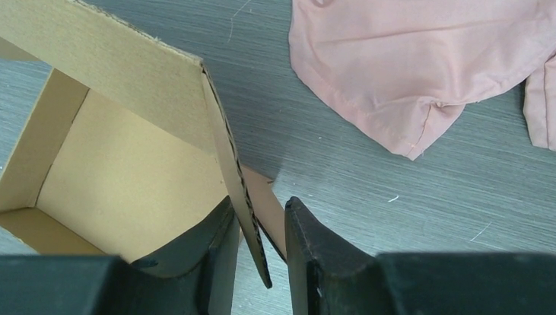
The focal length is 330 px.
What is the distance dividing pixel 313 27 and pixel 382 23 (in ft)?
0.235

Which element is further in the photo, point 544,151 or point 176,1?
point 176,1

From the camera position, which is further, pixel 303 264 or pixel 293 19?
pixel 293 19

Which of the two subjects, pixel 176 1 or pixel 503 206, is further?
pixel 176 1

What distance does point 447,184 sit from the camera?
1.146 ft

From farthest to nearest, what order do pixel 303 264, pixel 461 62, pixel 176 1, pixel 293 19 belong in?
pixel 176 1 → pixel 293 19 → pixel 461 62 → pixel 303 264

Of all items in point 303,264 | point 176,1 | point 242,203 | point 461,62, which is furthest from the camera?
point 176,1

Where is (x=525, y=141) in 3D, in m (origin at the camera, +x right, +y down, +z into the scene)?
(0.252, -0.017, 0.342)

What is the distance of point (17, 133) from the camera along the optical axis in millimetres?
410

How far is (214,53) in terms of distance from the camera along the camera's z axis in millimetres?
383

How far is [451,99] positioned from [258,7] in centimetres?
23.0

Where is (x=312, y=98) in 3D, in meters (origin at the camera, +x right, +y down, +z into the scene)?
(0.038, -0.065, 0.368)

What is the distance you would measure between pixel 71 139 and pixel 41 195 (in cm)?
8.1

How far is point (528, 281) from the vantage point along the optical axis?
3.3 centimetres

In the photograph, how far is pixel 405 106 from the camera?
0.326 m

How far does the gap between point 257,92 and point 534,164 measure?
0.976ft

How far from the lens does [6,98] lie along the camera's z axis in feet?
1.357

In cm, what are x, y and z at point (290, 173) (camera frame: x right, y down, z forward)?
(1.4, 1.8, 36.9)

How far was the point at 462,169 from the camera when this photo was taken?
34.8 cm

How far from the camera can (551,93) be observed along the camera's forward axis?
0.321 m

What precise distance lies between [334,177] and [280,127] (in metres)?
0.082

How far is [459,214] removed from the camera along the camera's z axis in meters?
0.347

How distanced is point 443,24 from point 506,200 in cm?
19.0
